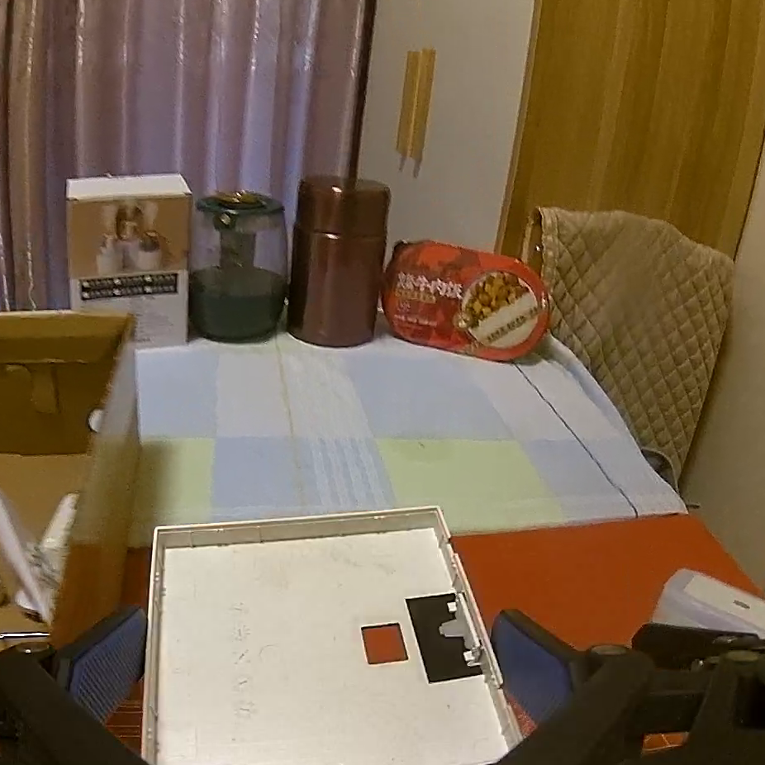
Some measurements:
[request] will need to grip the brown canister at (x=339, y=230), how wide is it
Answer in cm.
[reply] 10.5
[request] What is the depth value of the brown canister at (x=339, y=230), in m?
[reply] 0.657
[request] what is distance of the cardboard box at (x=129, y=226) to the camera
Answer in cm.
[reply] 58.7
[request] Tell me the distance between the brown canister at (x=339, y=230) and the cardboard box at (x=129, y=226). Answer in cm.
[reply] 23.2
